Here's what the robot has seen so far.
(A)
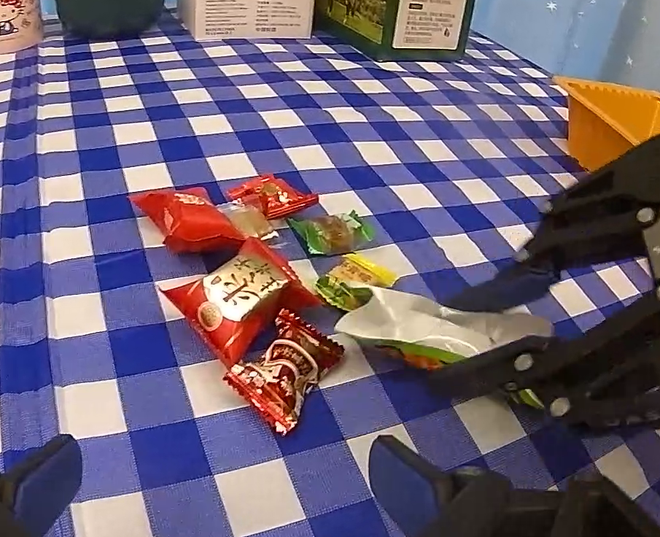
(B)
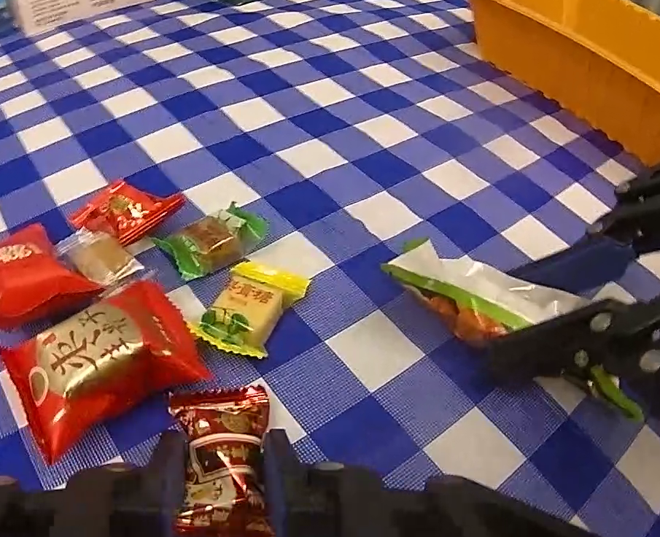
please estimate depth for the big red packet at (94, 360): 152 mm.
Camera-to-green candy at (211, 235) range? 216 mm.
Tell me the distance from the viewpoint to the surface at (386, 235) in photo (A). 324 mm.
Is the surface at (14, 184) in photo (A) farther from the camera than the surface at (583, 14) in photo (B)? No.
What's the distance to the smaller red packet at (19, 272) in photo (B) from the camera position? 174 mm.
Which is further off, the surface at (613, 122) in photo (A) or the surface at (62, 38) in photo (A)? The surface at (62, 38) in photo (A).
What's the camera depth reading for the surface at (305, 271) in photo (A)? 286 mm.
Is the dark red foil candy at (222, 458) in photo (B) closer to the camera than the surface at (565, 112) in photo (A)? Yes.
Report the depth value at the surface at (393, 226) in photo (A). 331 mm.
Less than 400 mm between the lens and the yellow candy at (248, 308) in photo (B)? Yes.
